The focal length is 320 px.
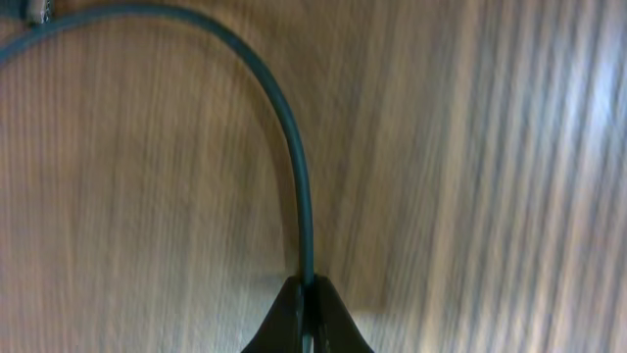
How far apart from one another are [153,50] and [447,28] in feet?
0.295

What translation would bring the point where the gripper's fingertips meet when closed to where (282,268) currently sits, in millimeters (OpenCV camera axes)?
(-9, -6, 6)

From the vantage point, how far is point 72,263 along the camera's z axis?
0.377 feet

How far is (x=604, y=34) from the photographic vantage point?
80mm

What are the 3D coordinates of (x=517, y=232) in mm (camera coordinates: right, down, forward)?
(58, 16, 87)

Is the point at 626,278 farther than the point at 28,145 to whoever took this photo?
No

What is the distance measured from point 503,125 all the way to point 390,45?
0.038 m

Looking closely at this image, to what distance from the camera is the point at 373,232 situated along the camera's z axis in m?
0.095

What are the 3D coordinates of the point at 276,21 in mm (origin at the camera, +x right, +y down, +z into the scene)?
(-10, -46, 94)

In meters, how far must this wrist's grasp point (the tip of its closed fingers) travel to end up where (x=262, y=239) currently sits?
0.022

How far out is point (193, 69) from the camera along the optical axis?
0.330 ft

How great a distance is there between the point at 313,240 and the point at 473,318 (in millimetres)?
51

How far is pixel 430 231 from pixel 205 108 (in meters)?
0.078

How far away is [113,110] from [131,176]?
23mm

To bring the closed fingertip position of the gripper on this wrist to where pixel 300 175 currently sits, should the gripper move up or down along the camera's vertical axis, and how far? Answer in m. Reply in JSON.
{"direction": "up", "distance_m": 0.035}

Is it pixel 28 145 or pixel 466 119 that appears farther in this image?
pixel 28 145

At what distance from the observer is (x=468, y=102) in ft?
0.286

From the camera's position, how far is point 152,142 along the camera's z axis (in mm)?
105

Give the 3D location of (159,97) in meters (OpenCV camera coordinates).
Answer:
(-0.049, -0.026, 0.104)

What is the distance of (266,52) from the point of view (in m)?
0.096

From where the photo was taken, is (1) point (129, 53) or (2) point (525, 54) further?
(1) point (129, 53)

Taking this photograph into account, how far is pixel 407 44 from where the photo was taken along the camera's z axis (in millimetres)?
89

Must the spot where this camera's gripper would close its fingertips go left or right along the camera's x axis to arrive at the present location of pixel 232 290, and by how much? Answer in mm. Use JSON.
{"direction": "left", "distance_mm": 25}

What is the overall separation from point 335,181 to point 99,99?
0.085 metres

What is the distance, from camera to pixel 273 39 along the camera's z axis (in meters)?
0.095
